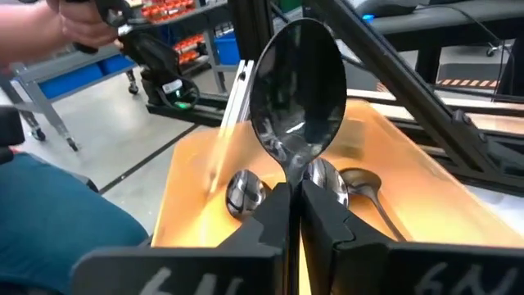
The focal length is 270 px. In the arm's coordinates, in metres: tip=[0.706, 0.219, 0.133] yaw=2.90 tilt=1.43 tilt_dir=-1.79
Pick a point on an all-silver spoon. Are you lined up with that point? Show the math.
All-silver spoon: at (299, 90)
Where the gripper would land, going straight down: (290, 193)
Error right in the picture ≈ 0.009 m
Error up in the picture ≈ 0.025 m
Picture right, in the arm's axes = (cos(yaw), sin(yaw)) = (cos(2.90), sin(2.90)) = (-0.971, 0.239)
Picture up, in the arm's axes = (-sin(yaw), cos(yaw)) = (-0.239, -0.971)
Move = error right × picture right + error up × picture up = 0.009 × (-0.971, 0.239) + 0.025 × (-0.239, -0.971) = (-0.015, -0.022) m
Goal = tip + move = (0.706, 0.219) + (-0.015, -0.022) = (0.691, 0.197) m
Length of the move = √((-0.015)² + (-0.022)²) = 0.027 m
Lined up (within 0.02 m)? 0.027 ≥ 0.02, so no
